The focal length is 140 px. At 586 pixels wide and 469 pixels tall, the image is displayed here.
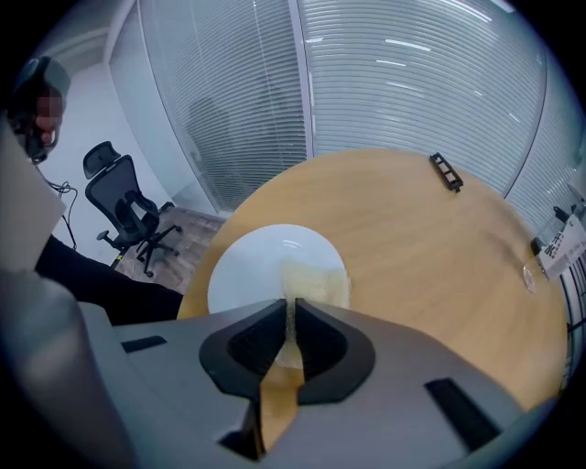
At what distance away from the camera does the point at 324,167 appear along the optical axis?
32.7 cm

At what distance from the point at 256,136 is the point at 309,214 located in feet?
2.30

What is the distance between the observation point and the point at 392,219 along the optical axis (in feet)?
0.61

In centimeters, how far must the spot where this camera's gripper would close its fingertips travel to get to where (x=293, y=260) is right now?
5.2

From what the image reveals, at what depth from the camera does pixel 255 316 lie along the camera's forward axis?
0.248 feet

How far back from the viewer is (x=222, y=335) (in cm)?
5.2

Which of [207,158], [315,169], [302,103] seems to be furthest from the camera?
[207,158]

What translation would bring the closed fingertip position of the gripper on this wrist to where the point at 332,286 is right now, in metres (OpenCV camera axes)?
(0.046, 0.001, 0.025)

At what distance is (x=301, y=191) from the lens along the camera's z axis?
0.26 metres

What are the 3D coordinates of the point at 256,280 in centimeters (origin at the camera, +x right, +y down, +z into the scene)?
(-4.1, 5.2, 14.4)

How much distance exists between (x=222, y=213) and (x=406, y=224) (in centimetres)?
154.5

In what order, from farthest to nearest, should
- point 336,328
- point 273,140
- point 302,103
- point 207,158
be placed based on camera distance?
point 207,158 > point 273,140 > point 302,103 > point 336,328

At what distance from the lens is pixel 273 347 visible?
0.278 ft

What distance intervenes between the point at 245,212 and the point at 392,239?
9.37 inches

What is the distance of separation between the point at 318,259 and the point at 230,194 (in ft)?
3.89

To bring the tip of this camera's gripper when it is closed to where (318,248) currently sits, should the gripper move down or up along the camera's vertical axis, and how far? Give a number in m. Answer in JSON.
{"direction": "up", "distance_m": 0.035}

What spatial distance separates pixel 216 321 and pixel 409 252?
211mm

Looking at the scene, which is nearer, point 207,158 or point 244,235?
point 244,235

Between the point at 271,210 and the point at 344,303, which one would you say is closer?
the point at 344,303

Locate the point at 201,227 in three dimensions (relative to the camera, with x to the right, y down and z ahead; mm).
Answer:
(-1035, -59, 1388)

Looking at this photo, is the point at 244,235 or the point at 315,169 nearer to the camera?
the point at 244,235

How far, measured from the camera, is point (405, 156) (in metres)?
0.36

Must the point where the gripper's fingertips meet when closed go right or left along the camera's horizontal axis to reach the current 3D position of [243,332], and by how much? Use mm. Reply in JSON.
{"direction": "left", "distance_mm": 19}

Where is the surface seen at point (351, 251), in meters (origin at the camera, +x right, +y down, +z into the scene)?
(0.070, 0.023, 0.162)

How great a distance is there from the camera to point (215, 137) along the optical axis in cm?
73.2

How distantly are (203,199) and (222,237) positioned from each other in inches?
56.20

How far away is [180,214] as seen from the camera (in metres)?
1.63
